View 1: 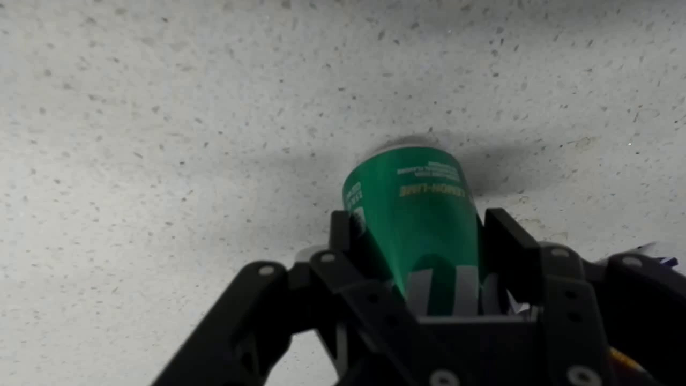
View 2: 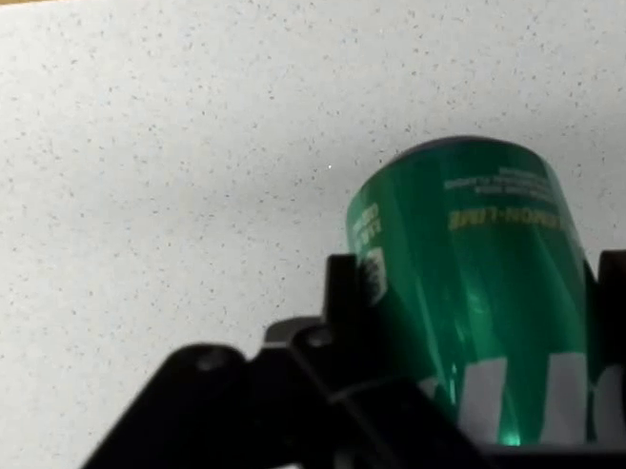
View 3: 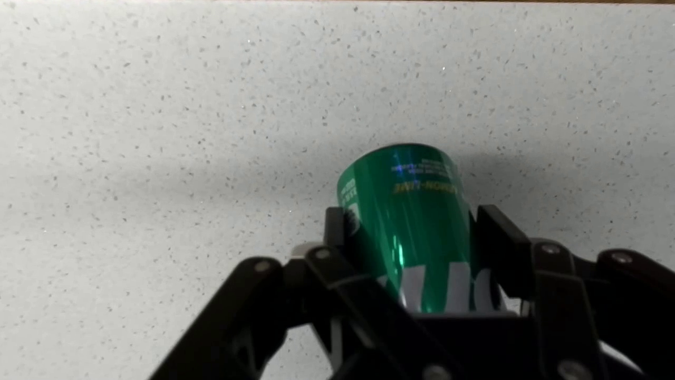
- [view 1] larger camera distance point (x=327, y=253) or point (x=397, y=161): point (x=397, y=161)
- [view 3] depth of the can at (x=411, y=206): 14.4 cm
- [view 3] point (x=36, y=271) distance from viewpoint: 28.7 cm
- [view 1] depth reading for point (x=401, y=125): 17.2 cm
